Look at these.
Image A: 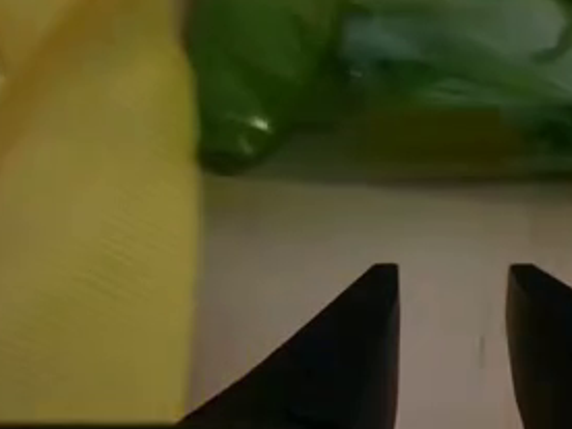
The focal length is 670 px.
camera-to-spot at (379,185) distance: 7.8 inches
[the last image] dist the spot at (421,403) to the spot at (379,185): 2.5 inches
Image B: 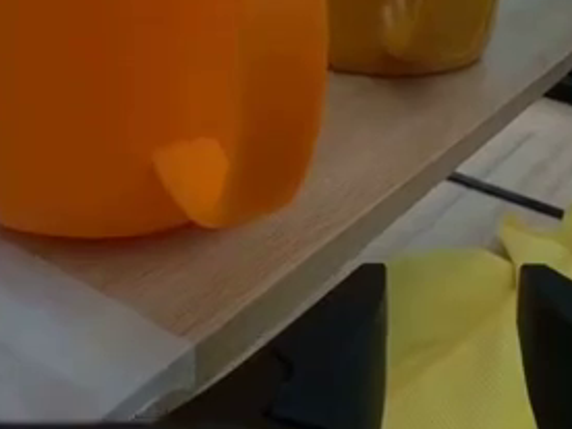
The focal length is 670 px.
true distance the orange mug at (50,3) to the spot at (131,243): 2.1 inches
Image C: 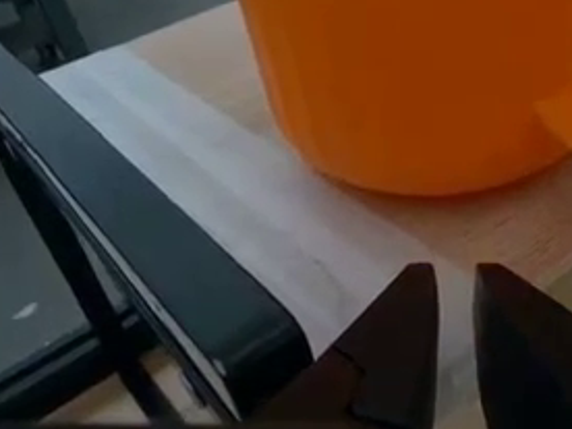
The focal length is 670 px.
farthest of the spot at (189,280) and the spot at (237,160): the spot at (237,160)
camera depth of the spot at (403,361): 2.8 inches
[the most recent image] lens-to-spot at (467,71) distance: 4.4 inches
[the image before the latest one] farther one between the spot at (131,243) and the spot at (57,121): the spot at (131,243)
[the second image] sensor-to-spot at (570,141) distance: 21.6 inches
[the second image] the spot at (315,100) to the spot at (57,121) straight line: 2.1 inches
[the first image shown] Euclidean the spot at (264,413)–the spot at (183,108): 4.1 inches
